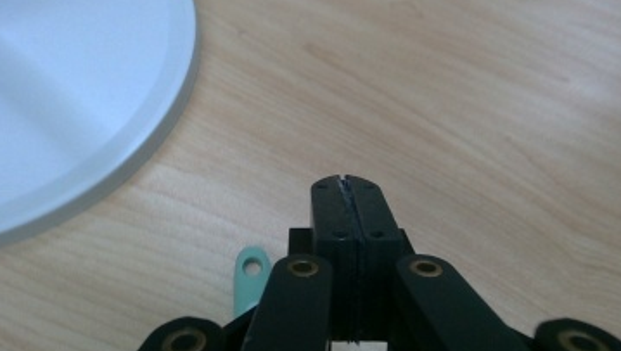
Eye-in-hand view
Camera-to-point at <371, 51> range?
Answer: 20.9 centimetres.
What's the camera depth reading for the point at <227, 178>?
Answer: 17.1 centimetres.
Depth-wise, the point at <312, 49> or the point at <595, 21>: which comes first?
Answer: The point at <312, 49>.
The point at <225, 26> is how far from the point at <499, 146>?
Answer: 15.8 centimetres.
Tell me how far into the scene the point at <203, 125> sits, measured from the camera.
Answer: 18.0 centimetres.
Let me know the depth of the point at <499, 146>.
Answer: 19.5 centimetres.
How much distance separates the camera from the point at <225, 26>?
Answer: 20.5 centimetres.
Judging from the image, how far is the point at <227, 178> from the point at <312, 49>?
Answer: 8.7 centimetres.
